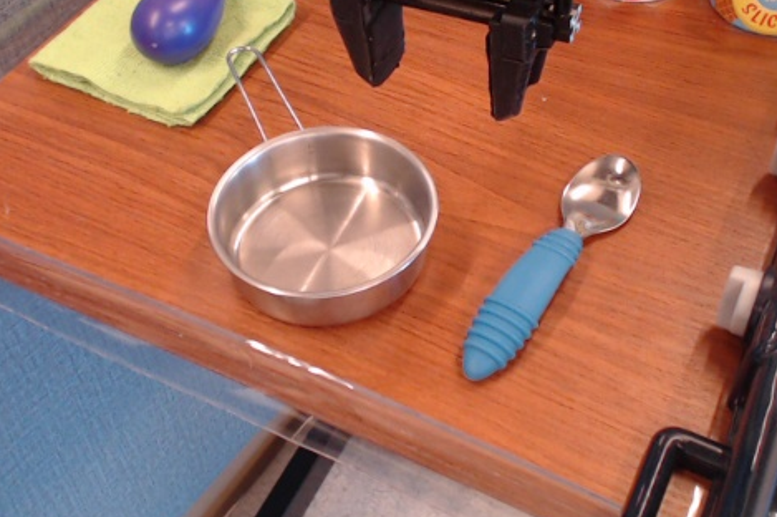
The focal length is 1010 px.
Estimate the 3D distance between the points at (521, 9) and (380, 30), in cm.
6.7
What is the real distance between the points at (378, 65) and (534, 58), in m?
0.070
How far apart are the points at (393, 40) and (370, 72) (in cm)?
1.8
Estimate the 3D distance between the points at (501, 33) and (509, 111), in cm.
3.7
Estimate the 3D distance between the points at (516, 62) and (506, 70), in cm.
0.6
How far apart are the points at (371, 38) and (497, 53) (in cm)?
5.5
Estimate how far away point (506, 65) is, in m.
0.350
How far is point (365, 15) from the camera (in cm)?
36.8
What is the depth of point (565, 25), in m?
0.338
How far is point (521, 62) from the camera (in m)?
0.346
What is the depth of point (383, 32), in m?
0.386
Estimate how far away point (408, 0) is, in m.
0.363
